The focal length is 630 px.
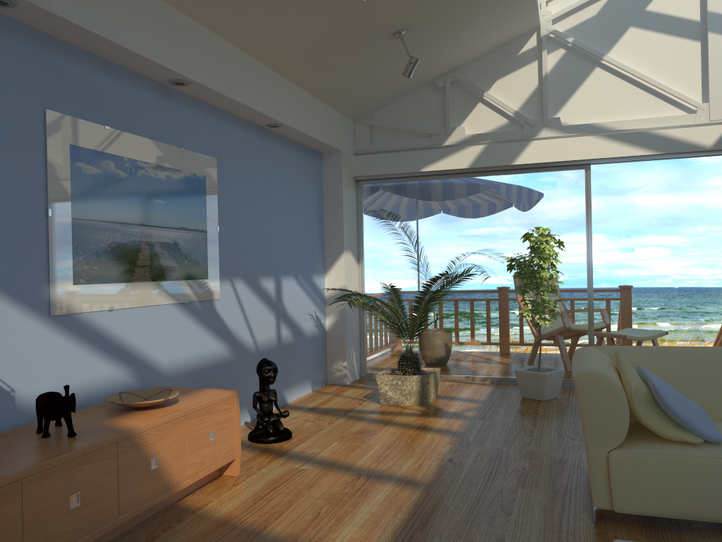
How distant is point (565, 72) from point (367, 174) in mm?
2023

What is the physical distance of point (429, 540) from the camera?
8.22 ft

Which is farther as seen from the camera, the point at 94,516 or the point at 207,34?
the point at 207,34

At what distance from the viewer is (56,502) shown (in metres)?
2.18

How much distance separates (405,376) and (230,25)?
2810 millimetres

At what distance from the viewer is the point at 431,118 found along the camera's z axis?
6003mm

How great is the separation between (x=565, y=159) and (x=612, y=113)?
1.82 feet

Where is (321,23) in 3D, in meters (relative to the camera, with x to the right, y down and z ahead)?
(-0.26, -1.66, 4.19)

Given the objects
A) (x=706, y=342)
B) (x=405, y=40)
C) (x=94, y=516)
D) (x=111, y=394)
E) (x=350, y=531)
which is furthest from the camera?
(x=706, y=342)

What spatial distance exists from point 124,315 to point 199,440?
2.65 feet

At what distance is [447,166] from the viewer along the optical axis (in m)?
5.86

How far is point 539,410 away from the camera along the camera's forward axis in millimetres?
4687

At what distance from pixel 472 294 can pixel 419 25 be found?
247 centimetres

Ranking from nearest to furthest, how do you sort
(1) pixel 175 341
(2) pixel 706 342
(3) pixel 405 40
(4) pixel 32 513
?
1. (4) pixel 32 513
2. (1) pixel 175 341
3. (3) pixel 405 40
4. (2) pixel 706 342

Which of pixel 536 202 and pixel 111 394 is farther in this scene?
pixel 536 202

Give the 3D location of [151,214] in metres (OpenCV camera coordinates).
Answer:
(-1.18, -0.32, 3.52)

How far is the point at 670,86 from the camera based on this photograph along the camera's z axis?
5.33 m

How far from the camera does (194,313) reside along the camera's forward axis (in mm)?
3917

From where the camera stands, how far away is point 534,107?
569cm

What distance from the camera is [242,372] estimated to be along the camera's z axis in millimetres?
4461

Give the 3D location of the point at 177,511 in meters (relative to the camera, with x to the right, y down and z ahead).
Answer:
(-0.84, 1.10, 2.87)

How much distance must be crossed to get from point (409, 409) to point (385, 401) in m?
0.26

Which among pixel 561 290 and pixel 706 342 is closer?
pixel 561 290
